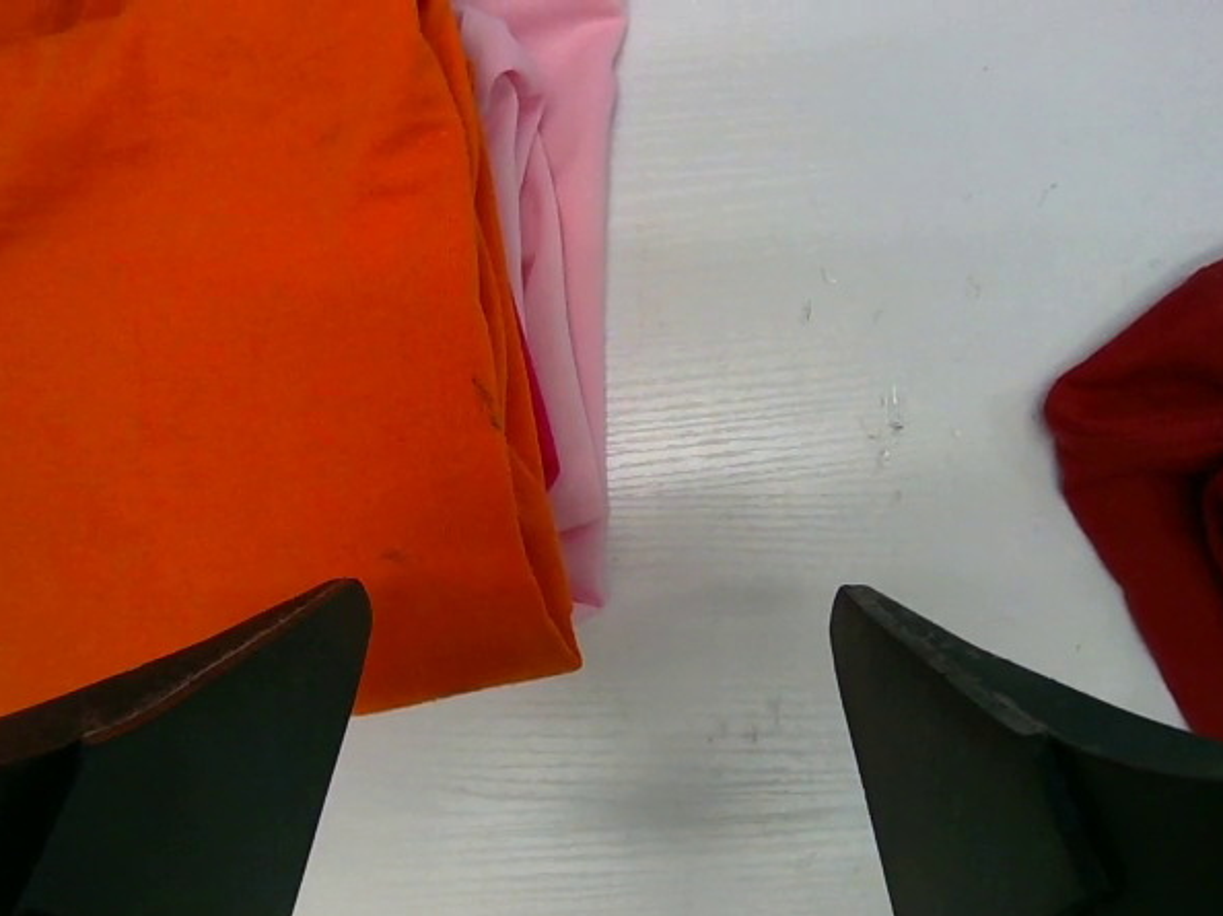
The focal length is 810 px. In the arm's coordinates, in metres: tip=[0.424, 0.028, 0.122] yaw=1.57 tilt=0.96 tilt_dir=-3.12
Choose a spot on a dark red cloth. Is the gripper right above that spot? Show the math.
Dark red cloth: pixel (1174, 423)
Spot straight below the gripper: (621, 585)
Error right in the image ≈ 0.158 m
Error up in the image ≈ 0.047 m
Image right, in the arm's axes = (cos(yaw), sin(yaw)) = (cos(1.57), sin(1.57)) = (0.001, 1.000)
Image up, in the arm's axes = (-sin(yaw), cos(yaw)) = (-1.000, 0.001)
Move = error right × image right + error up × image up = 0.158 × (0.001, 1.000) + 0.047 × (-1.000, 0.001) = (-0.047, 0.158) m
New position = tip + move = (0.424, 0.028) + (-0.047, 0.158) = (0.377, 0.186) m
Length of the move = √((-0.047)² + 0.158²) = 0.165 m
Lined up (within 0.02 m)? 0.165 ≥ 0.02, so no
